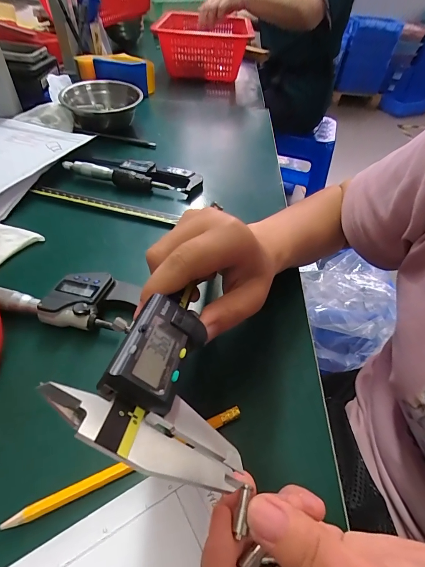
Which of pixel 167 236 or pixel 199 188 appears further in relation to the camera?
pixel 199 188

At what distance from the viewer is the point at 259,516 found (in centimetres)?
12.5

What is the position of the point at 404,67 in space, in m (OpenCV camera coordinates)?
(1.349, -1.516, 2.170)

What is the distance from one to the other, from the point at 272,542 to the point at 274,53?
1.10 m

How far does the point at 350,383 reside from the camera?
38.0cm

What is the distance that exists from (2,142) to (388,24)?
2577 mm

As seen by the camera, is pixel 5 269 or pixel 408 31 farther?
pixel 408 31

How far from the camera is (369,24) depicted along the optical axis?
194.9 cm

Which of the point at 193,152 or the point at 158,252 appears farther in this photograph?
the point at 193,152

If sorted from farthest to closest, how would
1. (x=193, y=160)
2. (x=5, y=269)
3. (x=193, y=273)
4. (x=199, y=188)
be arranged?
(x=193, y=160) → (x=199, y=188) → (x=5, y=269) → (x=193, y=273)

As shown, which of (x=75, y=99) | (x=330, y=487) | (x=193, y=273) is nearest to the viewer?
(x=193, y=273)

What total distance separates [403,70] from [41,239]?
2799 mm

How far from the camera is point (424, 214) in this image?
0.21 meters

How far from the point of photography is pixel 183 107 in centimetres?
61.4

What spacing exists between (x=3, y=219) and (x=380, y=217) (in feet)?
1.26

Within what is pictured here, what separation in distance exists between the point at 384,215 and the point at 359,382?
190mm

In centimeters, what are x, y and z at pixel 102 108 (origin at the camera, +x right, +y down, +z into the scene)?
(-18.7, -29.8, 52.7)

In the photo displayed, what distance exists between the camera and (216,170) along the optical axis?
793 mm

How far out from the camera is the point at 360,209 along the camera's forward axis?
0.902 ft

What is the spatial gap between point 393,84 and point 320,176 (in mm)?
1574

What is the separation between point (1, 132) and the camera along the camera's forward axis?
17.60 inches

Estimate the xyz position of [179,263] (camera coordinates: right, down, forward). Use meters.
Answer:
(-0.018, -0.011, 0.171)

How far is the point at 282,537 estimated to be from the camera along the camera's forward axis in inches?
4.71
